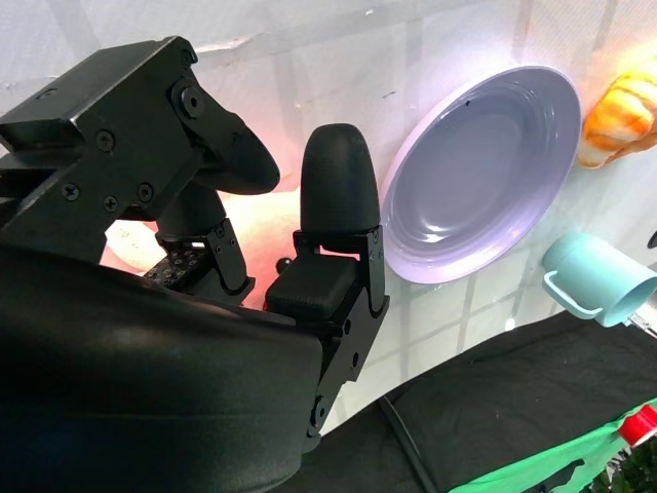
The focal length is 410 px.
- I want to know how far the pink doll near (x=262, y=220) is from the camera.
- 285 millimetres, roughly.
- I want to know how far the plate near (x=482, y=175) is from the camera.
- 357 millimetres, roughly.
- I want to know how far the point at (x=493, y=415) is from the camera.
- 831 millimetres, roughly.
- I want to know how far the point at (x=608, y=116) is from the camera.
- 350 millimetres, roughly.
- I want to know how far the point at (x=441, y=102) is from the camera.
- 285 millimetres, roughly.
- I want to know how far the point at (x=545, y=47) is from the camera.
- 311 millimetres, roughly.
